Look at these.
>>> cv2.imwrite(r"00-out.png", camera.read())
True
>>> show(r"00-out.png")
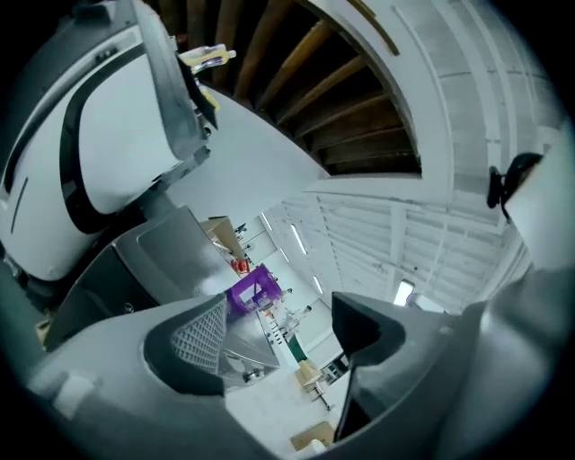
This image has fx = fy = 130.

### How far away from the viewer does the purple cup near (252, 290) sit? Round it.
0.5 metres

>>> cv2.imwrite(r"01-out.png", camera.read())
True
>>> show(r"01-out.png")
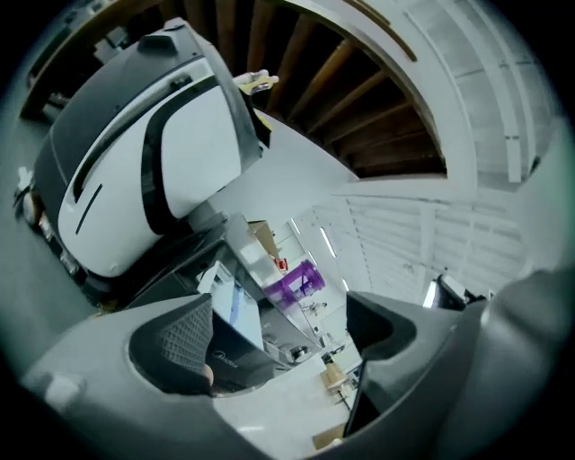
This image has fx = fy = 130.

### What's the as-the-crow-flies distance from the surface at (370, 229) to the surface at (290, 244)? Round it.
5.5 metres

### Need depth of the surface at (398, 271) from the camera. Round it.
2.3 metres

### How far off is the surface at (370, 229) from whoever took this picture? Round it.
2.5 metres

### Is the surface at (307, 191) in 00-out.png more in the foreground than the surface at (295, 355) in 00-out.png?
Yes

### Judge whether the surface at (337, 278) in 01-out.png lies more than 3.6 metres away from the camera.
Yes

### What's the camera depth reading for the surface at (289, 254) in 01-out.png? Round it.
8.0 metres

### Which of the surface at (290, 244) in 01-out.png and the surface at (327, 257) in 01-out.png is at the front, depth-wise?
The surface at (327, 257) in 01-out.png

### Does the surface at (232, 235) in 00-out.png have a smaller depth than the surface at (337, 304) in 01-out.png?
Yes

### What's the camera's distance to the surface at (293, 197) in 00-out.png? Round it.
3.8 metres

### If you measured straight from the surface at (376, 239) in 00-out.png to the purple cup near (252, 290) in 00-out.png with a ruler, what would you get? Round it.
2.3 metres

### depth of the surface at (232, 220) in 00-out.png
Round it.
1.6 metres

